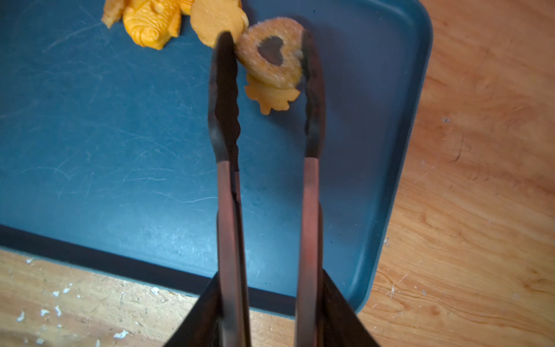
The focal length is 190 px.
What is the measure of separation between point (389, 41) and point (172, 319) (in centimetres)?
30.0

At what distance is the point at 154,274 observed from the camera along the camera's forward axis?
0.160 meters

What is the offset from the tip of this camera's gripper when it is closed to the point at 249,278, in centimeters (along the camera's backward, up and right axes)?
(-7.4, -3.8, -2.0)

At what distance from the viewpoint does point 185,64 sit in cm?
16.1

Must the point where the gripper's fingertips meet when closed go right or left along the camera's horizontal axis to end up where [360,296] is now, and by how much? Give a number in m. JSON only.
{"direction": "right", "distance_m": 0.077}

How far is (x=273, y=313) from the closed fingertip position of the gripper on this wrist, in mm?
89

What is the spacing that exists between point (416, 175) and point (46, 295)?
33.8 cm

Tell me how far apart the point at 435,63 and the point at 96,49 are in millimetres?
296

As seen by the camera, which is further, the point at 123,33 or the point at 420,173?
the point at 420,173

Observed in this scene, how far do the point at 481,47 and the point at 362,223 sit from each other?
19.4 cm

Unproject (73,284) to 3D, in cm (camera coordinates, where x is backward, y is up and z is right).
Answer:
(-16.3, -9.0, -16.7)

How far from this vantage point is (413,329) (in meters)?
0.184

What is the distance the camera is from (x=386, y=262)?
0.595 ft

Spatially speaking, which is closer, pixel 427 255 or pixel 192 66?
pixel 192 66

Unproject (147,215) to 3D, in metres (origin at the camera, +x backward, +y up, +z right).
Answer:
(-0.161, -0.036, -0.103)

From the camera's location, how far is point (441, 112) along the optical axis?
183 millimetres

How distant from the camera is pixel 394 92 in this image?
175mm

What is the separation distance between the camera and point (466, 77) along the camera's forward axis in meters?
0.184

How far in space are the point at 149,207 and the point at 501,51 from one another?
35.0cm

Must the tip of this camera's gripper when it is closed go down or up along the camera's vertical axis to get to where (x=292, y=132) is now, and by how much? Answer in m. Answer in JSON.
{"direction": "up", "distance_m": 0.080}

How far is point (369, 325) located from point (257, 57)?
0.238 meters

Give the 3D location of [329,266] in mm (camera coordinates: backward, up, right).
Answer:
(-174, -81, 52)

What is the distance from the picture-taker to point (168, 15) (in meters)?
0.145

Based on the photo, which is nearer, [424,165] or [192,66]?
[192,66]

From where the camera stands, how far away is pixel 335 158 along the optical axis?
0.172m
